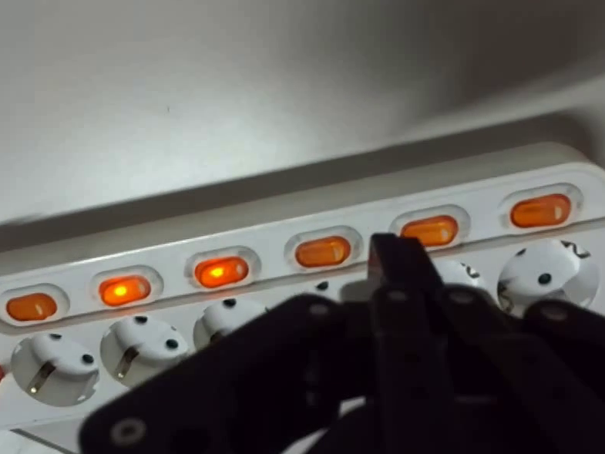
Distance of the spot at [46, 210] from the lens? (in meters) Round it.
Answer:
0.26 meters.
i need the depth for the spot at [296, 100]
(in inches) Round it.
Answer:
9 inches.
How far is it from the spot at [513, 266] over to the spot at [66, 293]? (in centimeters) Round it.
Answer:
19 centimeters.
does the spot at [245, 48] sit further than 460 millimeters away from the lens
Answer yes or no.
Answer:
No.
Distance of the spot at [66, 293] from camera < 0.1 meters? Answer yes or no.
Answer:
No.
